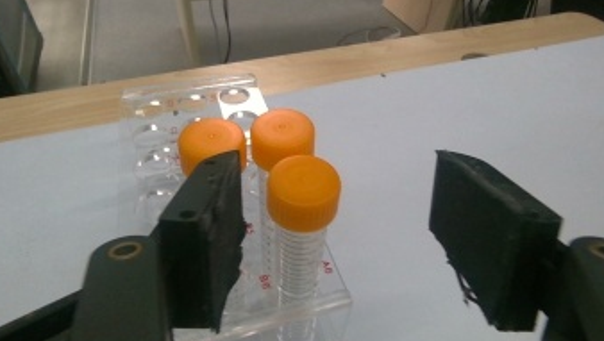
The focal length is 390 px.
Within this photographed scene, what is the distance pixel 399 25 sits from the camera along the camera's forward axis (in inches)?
80.53

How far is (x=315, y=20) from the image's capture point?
204.0 cm

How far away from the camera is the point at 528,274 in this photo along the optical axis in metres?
0.071

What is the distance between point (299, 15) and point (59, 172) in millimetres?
1998

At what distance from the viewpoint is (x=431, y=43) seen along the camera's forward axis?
1.570 feet

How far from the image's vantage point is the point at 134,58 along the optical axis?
1.708 m

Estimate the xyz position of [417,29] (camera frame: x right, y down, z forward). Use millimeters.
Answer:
(583, -715, 1971)

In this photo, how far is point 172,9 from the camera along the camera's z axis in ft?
6.884

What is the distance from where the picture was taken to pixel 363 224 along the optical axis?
24.9 cm

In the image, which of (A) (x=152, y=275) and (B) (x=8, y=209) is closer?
(A) (x=152, y=275)

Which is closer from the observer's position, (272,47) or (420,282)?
(420,282)

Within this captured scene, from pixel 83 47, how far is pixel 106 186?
1826 mm

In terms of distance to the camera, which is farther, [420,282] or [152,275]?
[420,282]

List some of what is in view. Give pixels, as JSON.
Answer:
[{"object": "clear plastic rack", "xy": [190, 106]}]

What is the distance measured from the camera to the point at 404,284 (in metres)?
0.220

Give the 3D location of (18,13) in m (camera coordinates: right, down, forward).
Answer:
(-1.058, -0.588, 1.433)

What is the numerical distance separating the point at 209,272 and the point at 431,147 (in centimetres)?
26.6

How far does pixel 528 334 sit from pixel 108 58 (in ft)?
6.169
